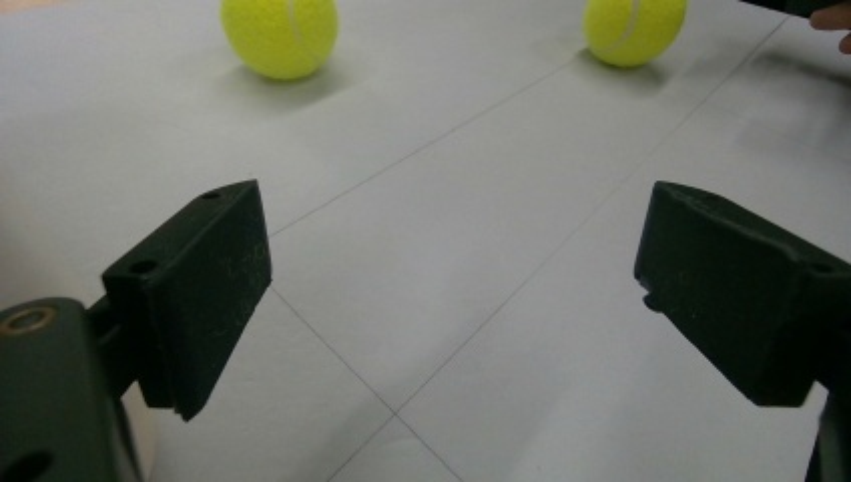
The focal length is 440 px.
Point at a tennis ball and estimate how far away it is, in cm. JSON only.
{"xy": [279, 31], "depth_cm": 23.5}
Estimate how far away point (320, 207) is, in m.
0.198
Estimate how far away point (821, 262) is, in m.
0.063
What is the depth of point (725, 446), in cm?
14.2
